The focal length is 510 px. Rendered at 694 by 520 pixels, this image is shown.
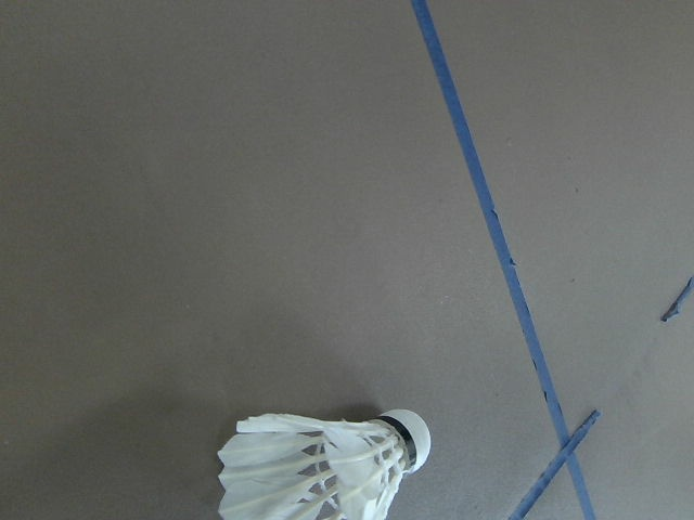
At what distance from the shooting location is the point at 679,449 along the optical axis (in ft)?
1.441

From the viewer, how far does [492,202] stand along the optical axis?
29.0 centimetres

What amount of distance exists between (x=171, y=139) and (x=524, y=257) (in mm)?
213

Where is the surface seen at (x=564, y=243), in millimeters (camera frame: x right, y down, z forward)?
(142, -17, 332)

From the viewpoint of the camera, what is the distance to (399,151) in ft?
0.816

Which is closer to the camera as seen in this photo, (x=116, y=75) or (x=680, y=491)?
(x=116, y=75)

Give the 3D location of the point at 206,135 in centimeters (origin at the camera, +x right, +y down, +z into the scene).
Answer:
(-5.3, -5.1, 19.3)

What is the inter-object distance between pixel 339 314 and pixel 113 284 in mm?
96

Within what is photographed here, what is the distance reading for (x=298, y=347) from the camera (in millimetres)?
217

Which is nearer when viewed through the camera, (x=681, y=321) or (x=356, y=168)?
(x=356, y=168)

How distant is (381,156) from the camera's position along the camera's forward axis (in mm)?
242

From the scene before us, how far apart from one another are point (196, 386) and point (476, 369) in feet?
0.519

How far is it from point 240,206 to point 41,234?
0.226 ft

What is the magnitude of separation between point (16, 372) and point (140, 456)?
0.165ft

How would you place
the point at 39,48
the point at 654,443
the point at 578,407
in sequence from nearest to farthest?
the point at 39,48, the point at 578,407, the point at 654,443

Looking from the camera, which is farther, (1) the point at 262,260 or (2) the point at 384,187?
(2) the point at 384,187

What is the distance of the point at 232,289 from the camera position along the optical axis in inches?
7.85

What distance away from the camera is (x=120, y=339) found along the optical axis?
0.176 m

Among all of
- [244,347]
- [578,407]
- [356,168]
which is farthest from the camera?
[578,407]

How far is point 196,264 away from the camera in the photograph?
191mm

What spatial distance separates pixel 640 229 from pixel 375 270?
0.262 m

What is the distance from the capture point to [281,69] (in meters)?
0.210

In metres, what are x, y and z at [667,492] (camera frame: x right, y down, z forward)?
(0.270, 0.187, 0.427)
